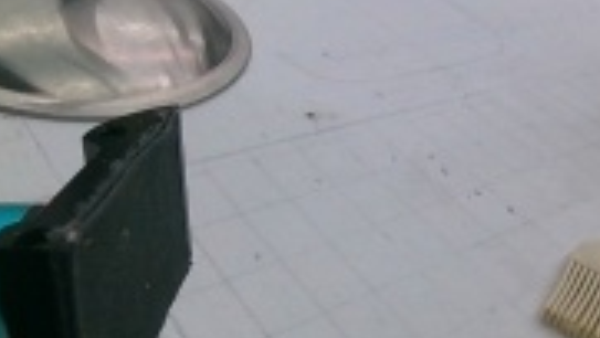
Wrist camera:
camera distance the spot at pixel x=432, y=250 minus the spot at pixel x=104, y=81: -1.5 inches
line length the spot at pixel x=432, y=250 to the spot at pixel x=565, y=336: 2.0 inches
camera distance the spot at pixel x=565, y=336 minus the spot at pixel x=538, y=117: -4.4 inches
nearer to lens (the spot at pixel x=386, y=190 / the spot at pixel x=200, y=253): the spot at pixel x=200, y=253
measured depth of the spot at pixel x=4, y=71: 10.9 inches
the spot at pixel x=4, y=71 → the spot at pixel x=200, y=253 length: 4.5 inches
